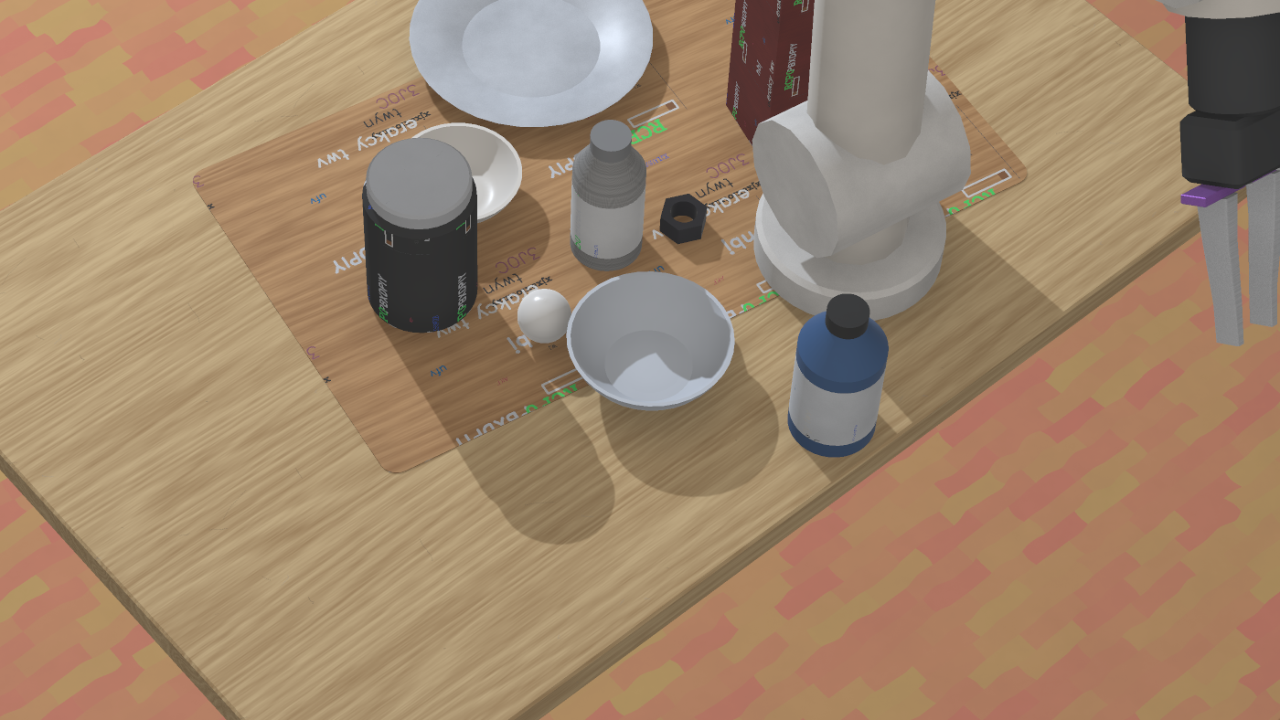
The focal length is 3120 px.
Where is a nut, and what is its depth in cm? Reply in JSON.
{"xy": [683, 228], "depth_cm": 233.9}
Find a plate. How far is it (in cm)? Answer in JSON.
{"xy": [531, 56], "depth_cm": 245.3}
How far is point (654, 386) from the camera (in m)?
2.268
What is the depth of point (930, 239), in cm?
231.9
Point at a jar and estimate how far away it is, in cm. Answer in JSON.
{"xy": [421, 235], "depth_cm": 219.7}
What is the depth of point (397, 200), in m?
2.191
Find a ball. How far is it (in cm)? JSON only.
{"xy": [544, 315], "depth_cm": 226.2}
